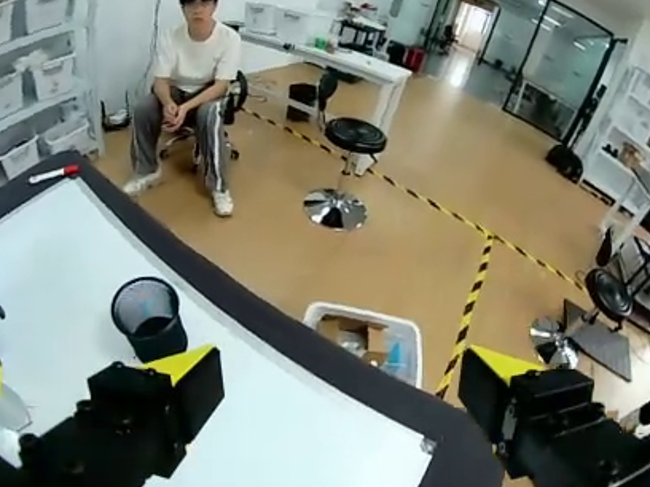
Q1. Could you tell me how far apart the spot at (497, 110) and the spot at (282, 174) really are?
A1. Roughly 4.63 m.

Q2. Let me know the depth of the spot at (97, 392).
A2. The spot at (97, 392) sits about 0.06 m away.

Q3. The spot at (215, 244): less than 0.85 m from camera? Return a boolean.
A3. false

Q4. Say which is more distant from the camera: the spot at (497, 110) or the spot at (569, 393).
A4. It would be the spot at (497, 110).

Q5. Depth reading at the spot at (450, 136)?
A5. It's 3.32 m away.

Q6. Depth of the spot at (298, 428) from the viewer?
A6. Roughly 0.38 m from the viewpoint.

